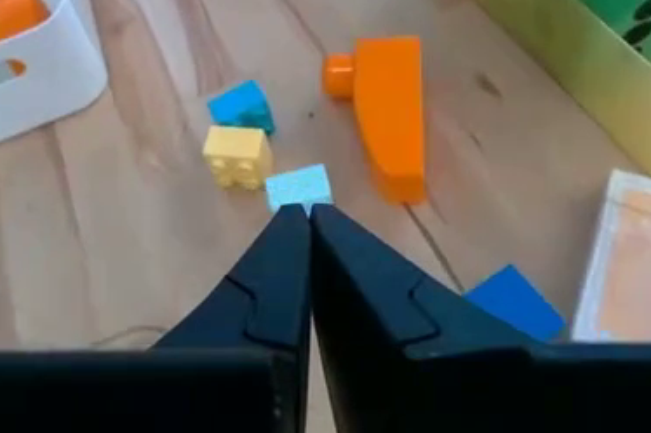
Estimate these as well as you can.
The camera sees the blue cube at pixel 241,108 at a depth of 13 inches.
